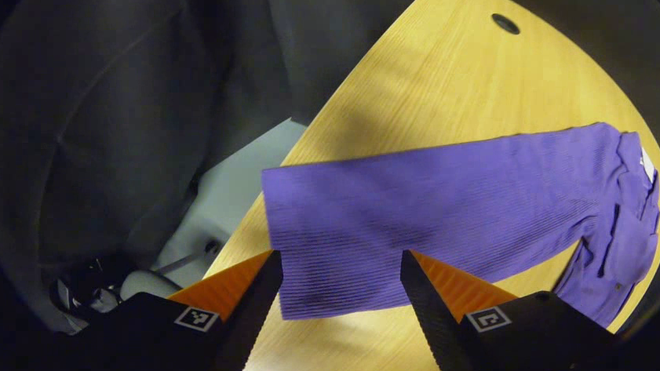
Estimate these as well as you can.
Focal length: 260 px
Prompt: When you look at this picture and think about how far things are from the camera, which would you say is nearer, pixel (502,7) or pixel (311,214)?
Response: Pixel (311,214) is closer.

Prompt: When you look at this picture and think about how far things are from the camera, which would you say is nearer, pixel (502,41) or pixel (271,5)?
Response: Pixel (502,41) is closer.

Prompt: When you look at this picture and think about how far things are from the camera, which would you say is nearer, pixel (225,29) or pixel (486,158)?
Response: Pixel (486,158) is closer.

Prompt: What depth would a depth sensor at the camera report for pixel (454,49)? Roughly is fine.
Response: I'd say 24 cm.

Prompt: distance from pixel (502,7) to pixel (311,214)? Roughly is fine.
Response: About 53 cm.

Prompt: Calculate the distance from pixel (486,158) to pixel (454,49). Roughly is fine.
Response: Roughly 17 cm in a straight line.

